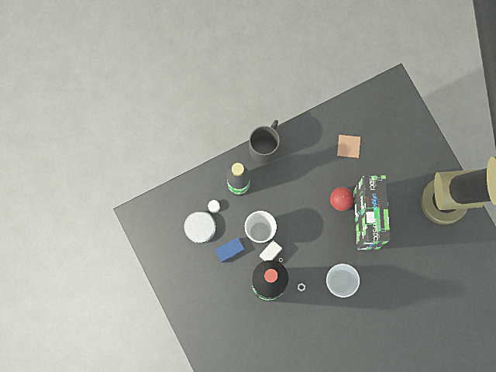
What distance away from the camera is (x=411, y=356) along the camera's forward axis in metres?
2.278

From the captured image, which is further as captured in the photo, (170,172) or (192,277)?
(170,172)

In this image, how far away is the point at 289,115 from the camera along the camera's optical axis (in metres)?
3.064

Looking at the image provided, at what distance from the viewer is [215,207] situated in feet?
7.620

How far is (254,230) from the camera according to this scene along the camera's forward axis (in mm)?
2337

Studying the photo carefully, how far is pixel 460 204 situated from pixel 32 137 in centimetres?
159.9

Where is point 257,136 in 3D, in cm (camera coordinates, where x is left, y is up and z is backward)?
(-2.7, 13.8, -236.8)

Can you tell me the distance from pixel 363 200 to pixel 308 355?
0.445 m

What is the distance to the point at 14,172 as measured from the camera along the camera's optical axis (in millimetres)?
3030

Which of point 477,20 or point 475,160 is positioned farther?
point 475,160

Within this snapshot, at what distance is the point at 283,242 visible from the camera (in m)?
2.335

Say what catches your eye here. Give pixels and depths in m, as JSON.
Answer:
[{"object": "bottle", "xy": [270, 280], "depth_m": 2.006}, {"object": "can", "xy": [200, 227], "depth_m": 2.308}]

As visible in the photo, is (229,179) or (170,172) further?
(170,172)

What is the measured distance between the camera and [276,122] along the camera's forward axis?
2307mm

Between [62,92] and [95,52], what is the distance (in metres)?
0.190

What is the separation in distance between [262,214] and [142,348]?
0.907m

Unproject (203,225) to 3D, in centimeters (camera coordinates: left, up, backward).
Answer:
(12.0, -10.5, -230.9)

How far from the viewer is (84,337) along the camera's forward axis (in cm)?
292.4
